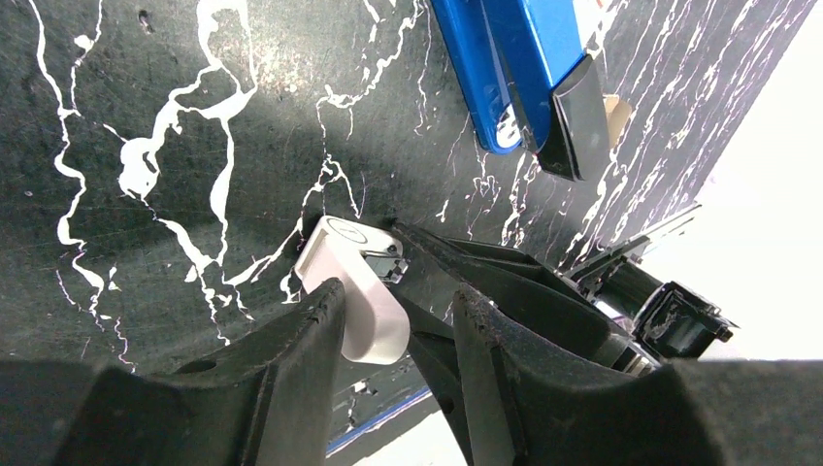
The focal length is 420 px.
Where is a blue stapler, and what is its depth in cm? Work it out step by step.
Position in the image: (541, 107)
Endpoints: (465, 101), (594, 66)
Size in pixels = sqrt((594 - 465)**2 + (101 - 66)**2) = 134 px
Physical size ~ 6.1 cm
Distance = focal length * physical size / size in pixels = 420 * 6.1 / 134 = 19.1 cm
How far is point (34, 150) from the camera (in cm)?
11.4
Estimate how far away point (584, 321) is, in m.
0.155
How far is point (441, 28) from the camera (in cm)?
17.8
